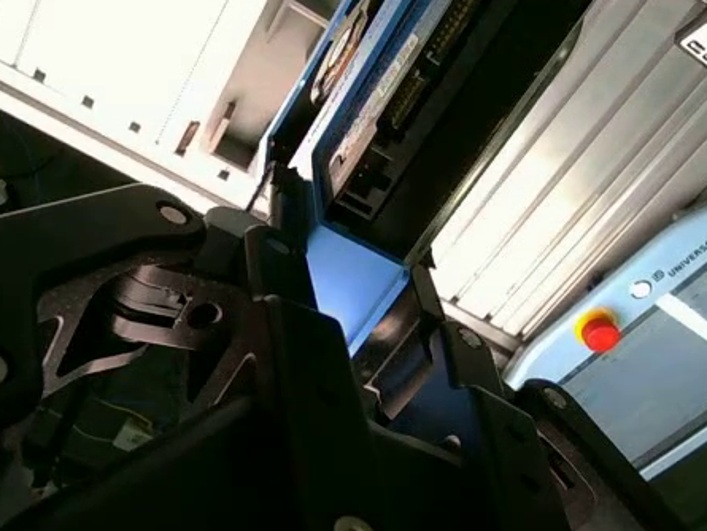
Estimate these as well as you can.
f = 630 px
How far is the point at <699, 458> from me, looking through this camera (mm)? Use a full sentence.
Relative to the camera, the point at <699, 458> sits at a depth of 1907 millimetres.

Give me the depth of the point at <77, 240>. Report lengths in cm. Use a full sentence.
Relative to the camera, the point at <77, 240> sits at a depth of 8.8 centimetres.

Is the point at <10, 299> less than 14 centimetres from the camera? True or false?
true

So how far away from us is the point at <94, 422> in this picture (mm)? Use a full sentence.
The point at <94, 422> appears at a camera distance of 1658 millimetres.

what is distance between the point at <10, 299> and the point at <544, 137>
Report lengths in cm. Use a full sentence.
The direct distance between the point at <10, 299> and the point at <544, 137> works out to 50.2 centimetres.

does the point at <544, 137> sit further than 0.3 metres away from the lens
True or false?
true

